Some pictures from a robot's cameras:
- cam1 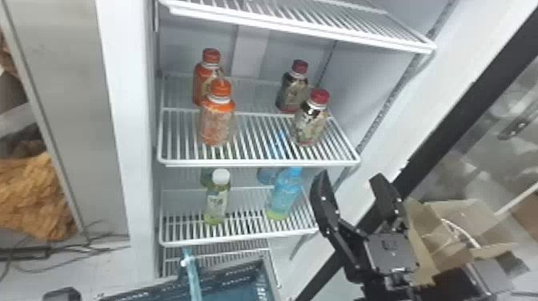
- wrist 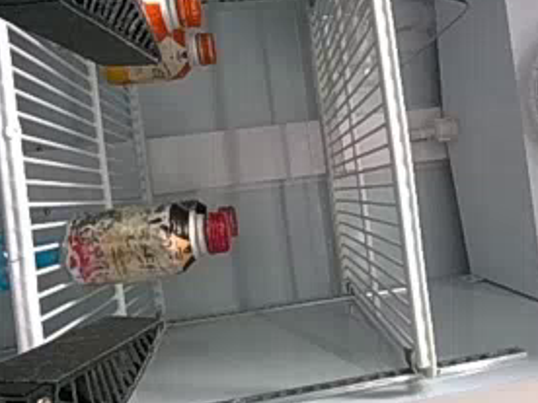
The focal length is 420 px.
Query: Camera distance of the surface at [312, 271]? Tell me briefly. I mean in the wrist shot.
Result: 68.5 cm or so.
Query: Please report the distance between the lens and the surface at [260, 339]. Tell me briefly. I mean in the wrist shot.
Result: Estimated at 51.5 cm.
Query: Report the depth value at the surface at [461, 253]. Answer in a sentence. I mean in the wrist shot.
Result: That's 66.7 cm.
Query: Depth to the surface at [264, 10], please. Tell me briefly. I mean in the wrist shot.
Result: About 66.3 cm.
